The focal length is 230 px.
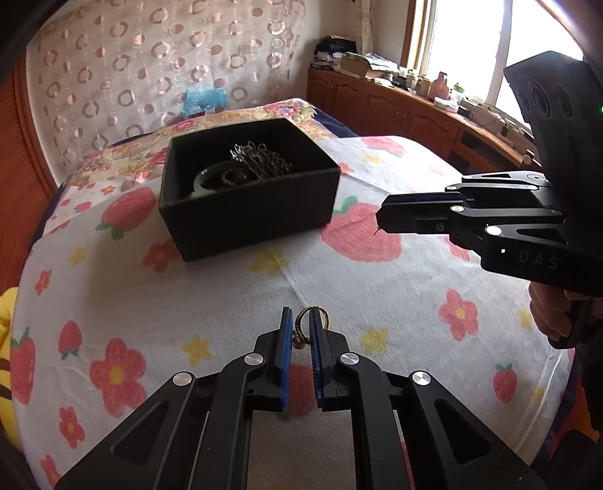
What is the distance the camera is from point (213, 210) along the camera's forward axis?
0.139 m

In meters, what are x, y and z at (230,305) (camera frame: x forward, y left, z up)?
(0.147, 0.047, -0.032)

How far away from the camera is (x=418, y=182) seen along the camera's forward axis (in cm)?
26.6

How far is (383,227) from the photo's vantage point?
13.2 cm

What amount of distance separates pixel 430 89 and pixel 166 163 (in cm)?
170.7

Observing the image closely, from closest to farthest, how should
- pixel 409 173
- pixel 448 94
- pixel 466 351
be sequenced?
pixel 466 351 → pixel 409 173 → pixel 448 94

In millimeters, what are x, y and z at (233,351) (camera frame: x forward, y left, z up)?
(128, 41, -58)

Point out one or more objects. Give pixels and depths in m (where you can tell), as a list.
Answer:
- cloth (234, 301): 0.149 m
- gold ring (306, 323)
- black box (248, 196): 0.143 m

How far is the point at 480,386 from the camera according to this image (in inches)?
4.43

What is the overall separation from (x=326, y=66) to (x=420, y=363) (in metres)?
2.235

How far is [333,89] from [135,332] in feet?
6.752

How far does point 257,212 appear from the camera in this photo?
156 mm

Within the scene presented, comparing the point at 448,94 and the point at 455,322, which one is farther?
the point at 448,94

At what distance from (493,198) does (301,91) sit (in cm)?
228.6

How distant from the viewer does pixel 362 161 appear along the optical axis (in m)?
0.283

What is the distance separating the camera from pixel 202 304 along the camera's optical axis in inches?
5.71

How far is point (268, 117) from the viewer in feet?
3.586

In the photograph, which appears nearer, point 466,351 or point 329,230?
point 466,351
